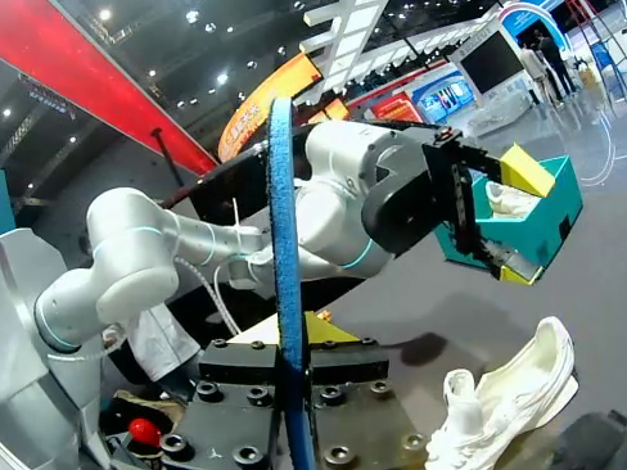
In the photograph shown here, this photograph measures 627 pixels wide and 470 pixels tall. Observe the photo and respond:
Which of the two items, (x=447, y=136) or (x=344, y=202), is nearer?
(x=447, y=136)

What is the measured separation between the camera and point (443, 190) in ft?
0.722

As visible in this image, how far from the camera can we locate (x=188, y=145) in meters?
5.860

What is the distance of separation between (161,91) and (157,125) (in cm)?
82.7

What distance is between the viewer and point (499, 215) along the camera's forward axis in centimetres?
68.6

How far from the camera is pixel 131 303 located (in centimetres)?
31.0

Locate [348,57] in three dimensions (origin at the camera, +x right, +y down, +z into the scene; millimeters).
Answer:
(1076, -4922, 6391)

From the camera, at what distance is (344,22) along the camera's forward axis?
531.7cm

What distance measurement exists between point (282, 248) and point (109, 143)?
718.4cm

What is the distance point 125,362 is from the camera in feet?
8.286

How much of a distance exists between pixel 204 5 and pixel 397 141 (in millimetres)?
5758

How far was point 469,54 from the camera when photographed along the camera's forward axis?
514.7cm

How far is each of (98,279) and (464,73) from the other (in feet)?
27.781

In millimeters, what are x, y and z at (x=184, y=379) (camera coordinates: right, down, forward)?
(-718, 848, 1278)

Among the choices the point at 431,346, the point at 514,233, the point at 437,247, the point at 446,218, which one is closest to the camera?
the point at 446,218

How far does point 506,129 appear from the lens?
14.589ft

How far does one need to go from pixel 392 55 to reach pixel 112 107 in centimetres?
750.5

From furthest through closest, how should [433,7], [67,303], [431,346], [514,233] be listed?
1. [433,7]
2. [431,346]
3. [514,233]
4. [67,303]

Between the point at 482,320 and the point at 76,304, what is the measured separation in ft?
2.299

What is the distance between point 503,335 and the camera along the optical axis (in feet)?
1.232

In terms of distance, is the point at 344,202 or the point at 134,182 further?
the point at 134,182

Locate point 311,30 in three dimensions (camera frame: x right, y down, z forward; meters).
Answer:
(0.047, -5.130, 5.447)
